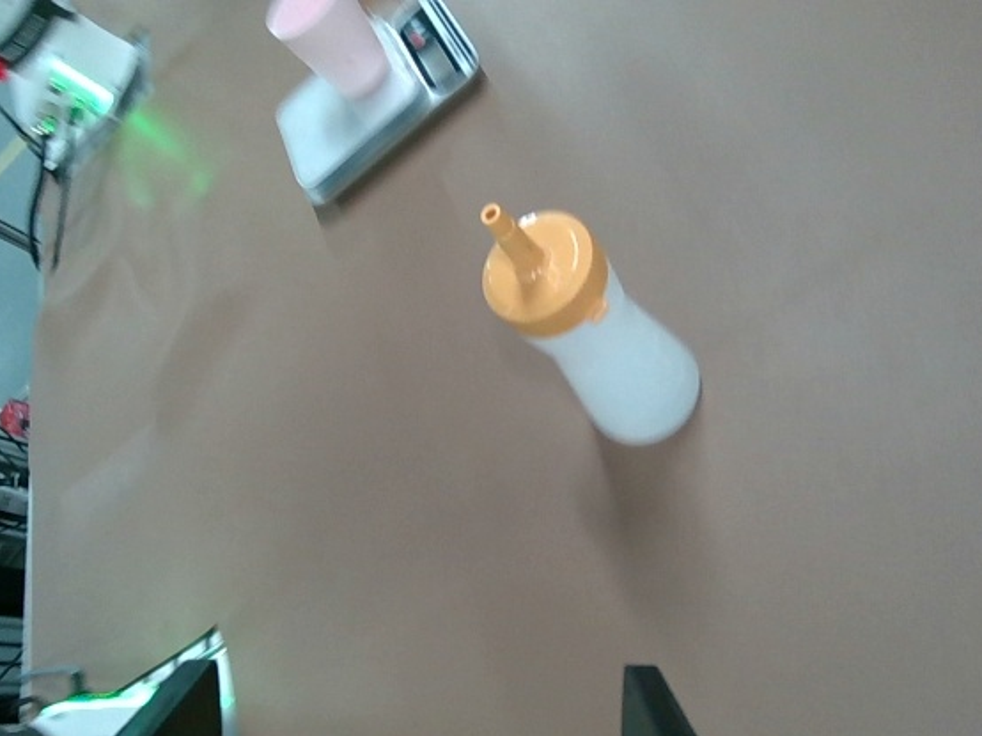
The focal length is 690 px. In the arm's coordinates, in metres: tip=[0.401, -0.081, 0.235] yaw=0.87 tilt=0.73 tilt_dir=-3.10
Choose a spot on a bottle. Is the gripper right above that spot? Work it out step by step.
Bottle: pixel (552, 284)
Where the gripper would land: (690, 694)
Gap right in the picture ≈ 0.006 m, after correcting for the viewing angle (in raw pixels, the point is left of the landing spot)
Gap up in the picture ≈ 0.156 m
Picture right, in the arm's axes = (cos(yaw), sin(yaw)) = (cos(0.87), sin(0.87)) = (0.645, 0.764)
Picture up, in the arm's axes = (-sin(yaw), cos(yaw)) = (-0.764, 0.645)
Move = gap right × picture right + gap up × picture up = 0.006 × (0.645, 0.764) + 0.156 × (-0.764, 0.645) = (-0.115, 0.105) m
New position = tip + move = (0.401, -0.081) + (-0.115, 0.105) = (0.286, 0.024) m
Length of the move = √((-0.115)² + 0.105²) = 0.156 m
Lined up (within 0.02 m)? 0.156 ≥ 0.02, so no
